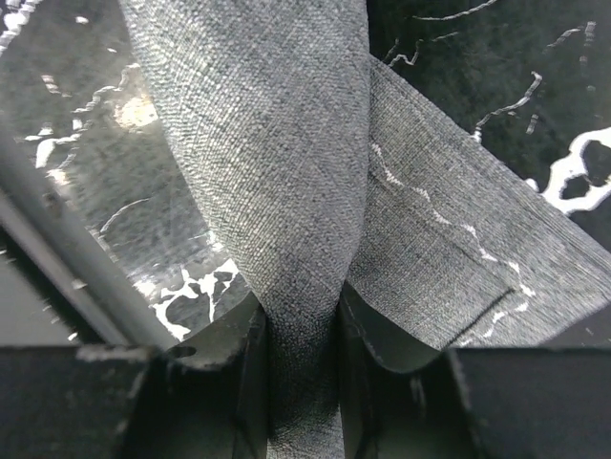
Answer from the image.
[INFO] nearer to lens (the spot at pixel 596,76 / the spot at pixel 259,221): spot at pixel 259,221
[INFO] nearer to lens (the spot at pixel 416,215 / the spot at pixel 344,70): spot at pixel 344,70
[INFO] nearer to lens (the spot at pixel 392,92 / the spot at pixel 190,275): spot at pixel 392,92
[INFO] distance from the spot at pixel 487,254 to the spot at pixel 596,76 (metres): 0.067
